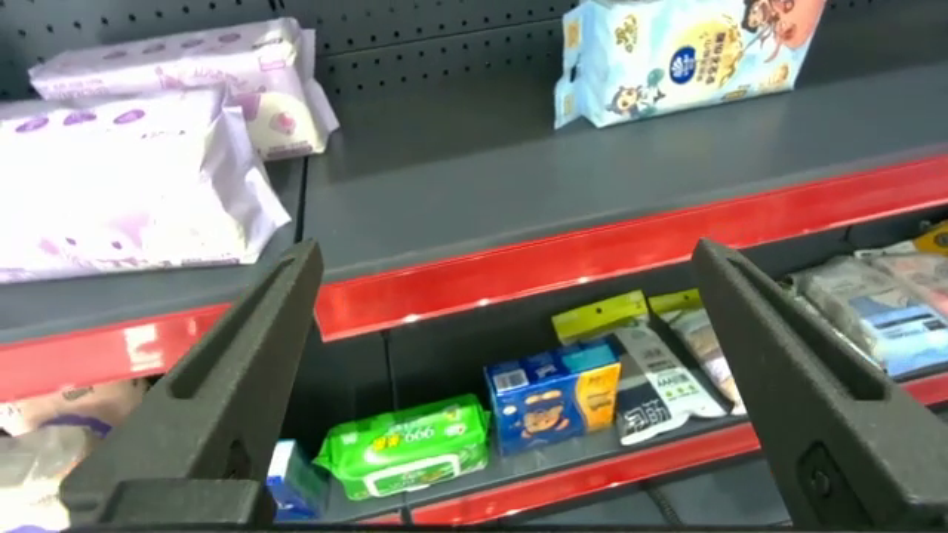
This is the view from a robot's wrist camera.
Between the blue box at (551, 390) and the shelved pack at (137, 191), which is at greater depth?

blue box

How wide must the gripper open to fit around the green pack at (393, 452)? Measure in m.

0.100

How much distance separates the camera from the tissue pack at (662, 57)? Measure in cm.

41.5

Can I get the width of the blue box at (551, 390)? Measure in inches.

6.3

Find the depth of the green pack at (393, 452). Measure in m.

0.587

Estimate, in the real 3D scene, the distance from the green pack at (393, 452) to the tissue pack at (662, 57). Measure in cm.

51.3

